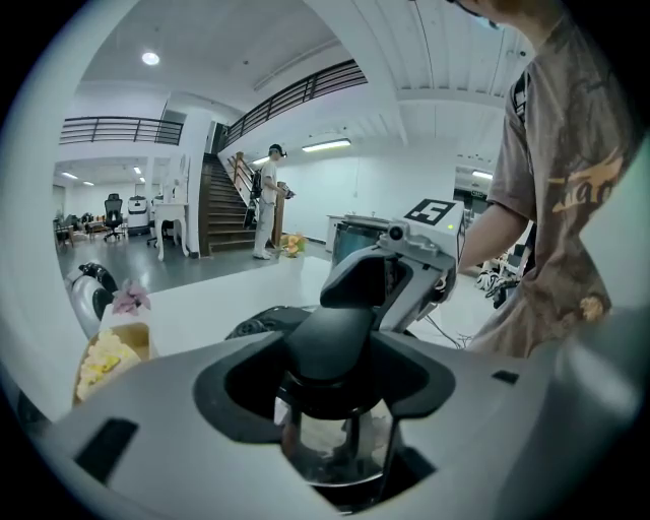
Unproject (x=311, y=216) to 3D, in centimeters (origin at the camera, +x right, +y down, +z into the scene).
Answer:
(-36.4, -109.1, 392.5)

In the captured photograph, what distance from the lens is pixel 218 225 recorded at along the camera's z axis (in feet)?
7.91

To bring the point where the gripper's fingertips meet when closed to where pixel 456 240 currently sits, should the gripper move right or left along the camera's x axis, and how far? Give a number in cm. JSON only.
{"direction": "right", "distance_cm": 13.0}

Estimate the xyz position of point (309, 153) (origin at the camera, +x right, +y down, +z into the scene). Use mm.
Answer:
(-426, -2808, 3628)

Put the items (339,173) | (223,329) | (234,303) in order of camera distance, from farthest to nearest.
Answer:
(339,173) > (234,303) > (223,329)

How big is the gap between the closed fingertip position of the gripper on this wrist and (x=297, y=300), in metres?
0.28

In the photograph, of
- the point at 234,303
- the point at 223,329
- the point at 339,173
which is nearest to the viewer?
the point at 223,329

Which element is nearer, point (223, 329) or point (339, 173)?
point (223, 329)

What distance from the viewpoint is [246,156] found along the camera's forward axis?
160.45 inches

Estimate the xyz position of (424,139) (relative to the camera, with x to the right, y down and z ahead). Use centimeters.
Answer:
(189.9, -228.5, 219.1)

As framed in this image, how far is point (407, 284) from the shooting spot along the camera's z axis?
0.13 m

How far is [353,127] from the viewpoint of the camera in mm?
2435

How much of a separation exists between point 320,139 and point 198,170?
2.75 m

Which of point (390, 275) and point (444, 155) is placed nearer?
point (390, 275)

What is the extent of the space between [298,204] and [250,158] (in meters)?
2.41

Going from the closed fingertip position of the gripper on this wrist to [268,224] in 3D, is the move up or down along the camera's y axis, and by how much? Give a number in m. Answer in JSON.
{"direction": "up", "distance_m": 0.539}

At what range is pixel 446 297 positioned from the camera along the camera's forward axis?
0.15m

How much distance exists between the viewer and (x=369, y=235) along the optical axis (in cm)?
29.9

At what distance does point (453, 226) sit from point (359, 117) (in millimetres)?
3087

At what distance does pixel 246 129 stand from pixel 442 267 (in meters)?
5.43

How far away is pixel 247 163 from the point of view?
421.1 cm

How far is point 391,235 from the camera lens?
185 mm

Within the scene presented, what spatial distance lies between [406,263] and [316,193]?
3948 mm

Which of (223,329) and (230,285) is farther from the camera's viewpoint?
(230,285)

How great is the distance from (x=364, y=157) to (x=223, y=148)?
4.78 metres

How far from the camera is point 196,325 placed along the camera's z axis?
22.8cm

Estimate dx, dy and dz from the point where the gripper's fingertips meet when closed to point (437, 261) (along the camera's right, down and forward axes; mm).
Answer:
(113, -50, 34)
